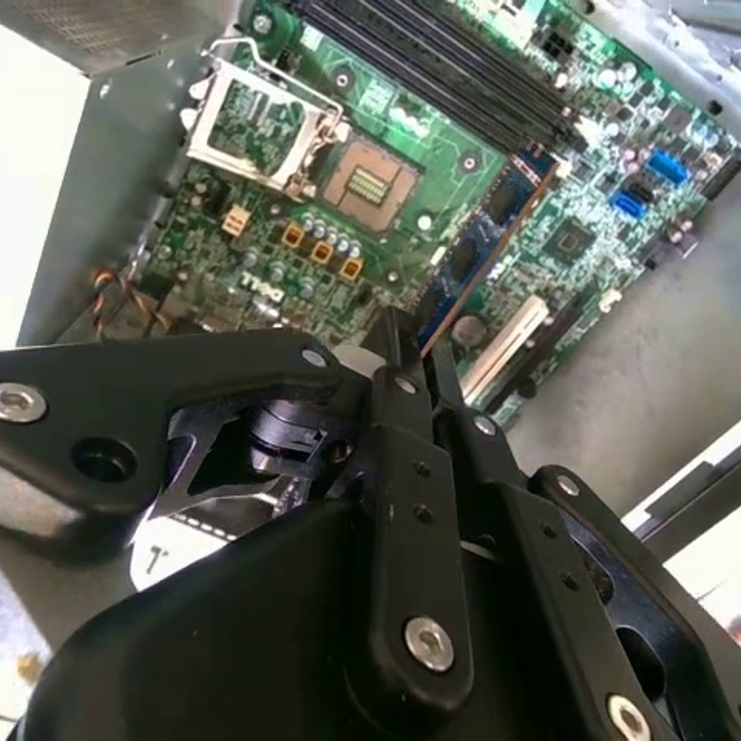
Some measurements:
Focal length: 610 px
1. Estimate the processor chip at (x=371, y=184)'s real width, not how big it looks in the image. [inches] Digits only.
1.6
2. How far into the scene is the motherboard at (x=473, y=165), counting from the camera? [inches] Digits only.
12.4
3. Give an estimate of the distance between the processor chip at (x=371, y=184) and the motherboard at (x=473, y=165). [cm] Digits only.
5.4
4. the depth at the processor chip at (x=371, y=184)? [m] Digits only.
0.322
